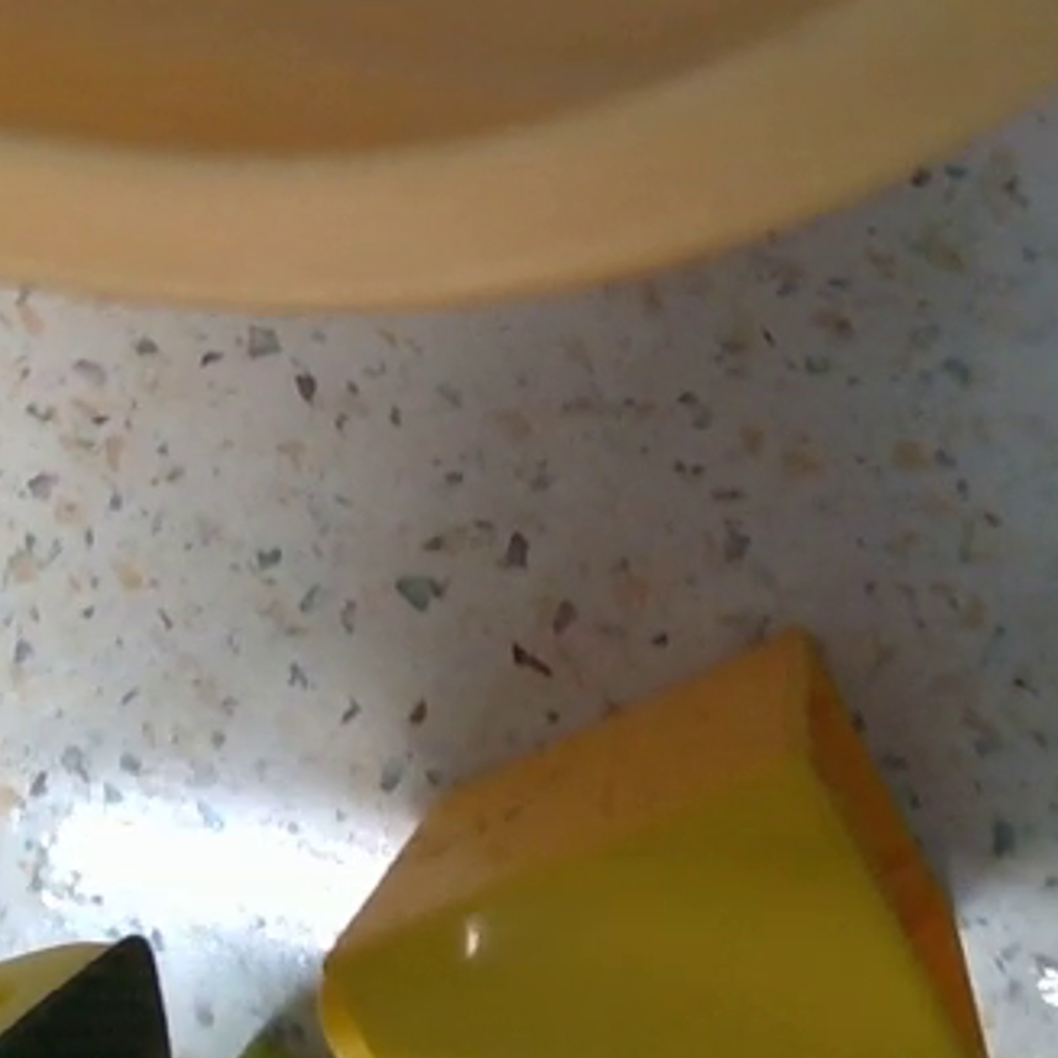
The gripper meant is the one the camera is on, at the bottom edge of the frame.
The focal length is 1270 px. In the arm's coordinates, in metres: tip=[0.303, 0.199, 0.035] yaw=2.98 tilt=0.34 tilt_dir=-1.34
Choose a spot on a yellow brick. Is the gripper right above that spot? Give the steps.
Yellow brick: pixel (674, 991)
Where the gripper would land: (631, 1007)
Offset right in the image ≈ 0.003 m
Offset up in the image ≈ 0.004 m
Image right, in the arm's axes = (cos(yaw), sin(yaw)) = (cos(2.98), sin(2.98)) = (-0.987, 0.161)
Image up, in the arm's axes = (-sin(yaw), cos(yaw)) = (-0.161, -0.987)
Move = offset right × image right + offset up × image up = 0.003 × (-0.987, 0.161) + 0.004 × (-0.161, -0.987) = (-0.004, -0.003) m
Target = tip + move = (0.303, 0.199) + (-0.004, -0.003) = (0.299, 0.196) m
Length of the move = √((-0.004)² + (-0.003)²) = 0.005 m
Lined up (within 0.02 m)? 0.005 < 0.02, so yes
